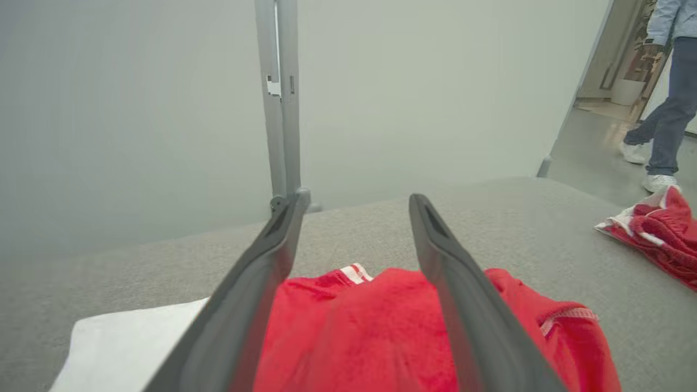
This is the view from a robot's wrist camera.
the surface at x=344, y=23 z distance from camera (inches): 21
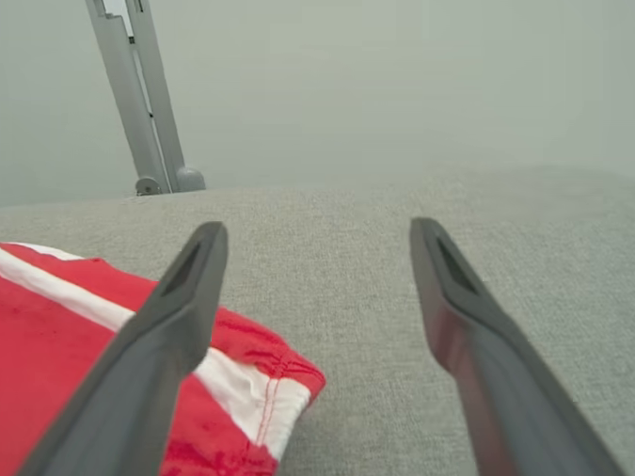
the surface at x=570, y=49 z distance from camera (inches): 25
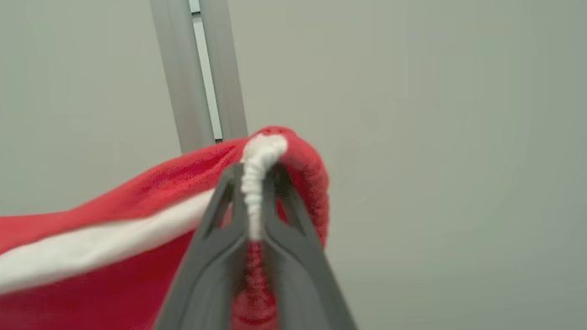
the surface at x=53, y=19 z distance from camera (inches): 17
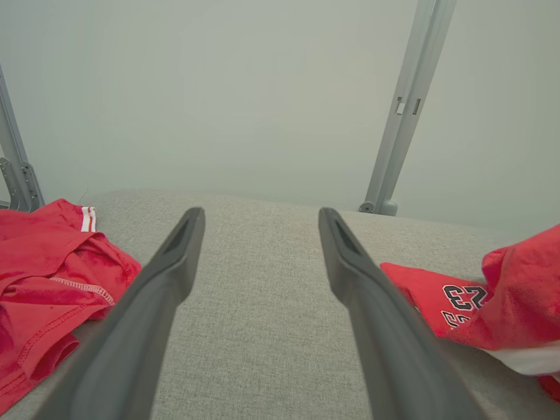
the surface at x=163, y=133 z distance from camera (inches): 27
